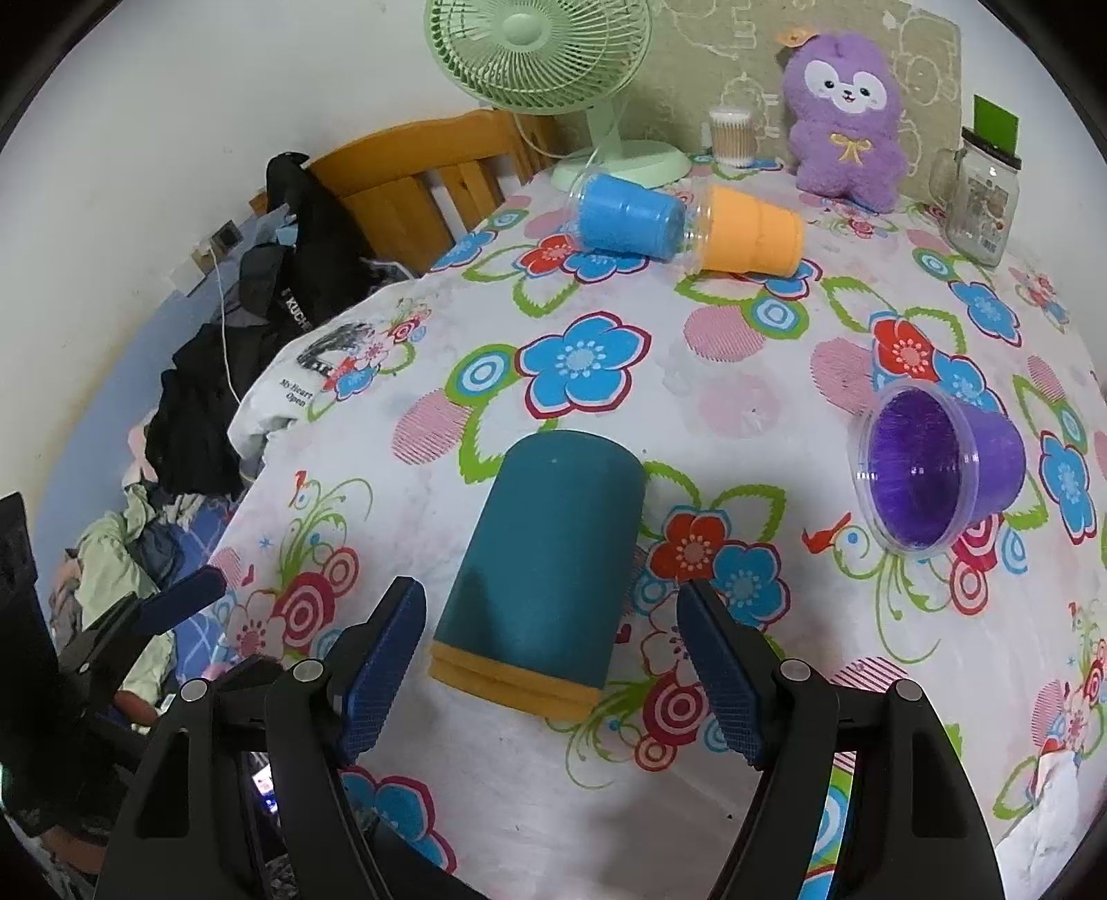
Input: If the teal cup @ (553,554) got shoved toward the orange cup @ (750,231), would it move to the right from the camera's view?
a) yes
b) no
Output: a) yes
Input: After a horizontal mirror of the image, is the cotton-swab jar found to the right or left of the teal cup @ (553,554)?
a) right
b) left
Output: b) left
